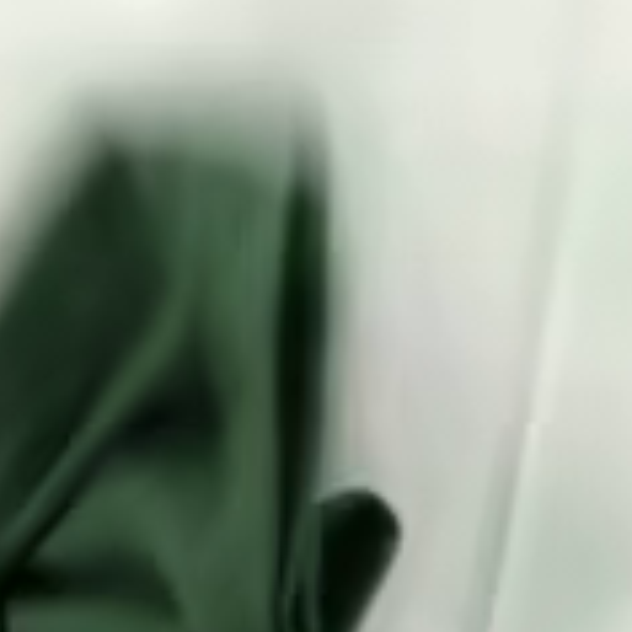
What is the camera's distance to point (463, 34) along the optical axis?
0.275m

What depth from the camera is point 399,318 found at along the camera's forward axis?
0.302 metres

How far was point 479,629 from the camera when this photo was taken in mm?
307

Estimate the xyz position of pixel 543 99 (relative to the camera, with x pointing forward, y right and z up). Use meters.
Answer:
(0.269, 0.048, 0.046)

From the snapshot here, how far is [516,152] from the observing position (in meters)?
0.275

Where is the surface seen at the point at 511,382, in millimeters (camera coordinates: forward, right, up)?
(290, 46, -16)

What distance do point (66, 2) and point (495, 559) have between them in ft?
0.602

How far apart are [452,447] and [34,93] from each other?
153 mm

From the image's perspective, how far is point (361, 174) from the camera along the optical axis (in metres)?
0.297

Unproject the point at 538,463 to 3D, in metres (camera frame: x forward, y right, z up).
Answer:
(0.291, 0.052, -0.035)

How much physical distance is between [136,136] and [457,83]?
9.5 centimetres

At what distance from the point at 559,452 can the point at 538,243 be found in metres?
0.049

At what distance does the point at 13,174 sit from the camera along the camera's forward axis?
35.5 cm

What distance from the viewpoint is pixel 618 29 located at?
10.17 inches

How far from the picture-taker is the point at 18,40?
0.344m

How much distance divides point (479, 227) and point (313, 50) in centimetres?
5.8

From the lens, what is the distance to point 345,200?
11.89 inches

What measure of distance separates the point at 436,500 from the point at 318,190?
83 millimetres
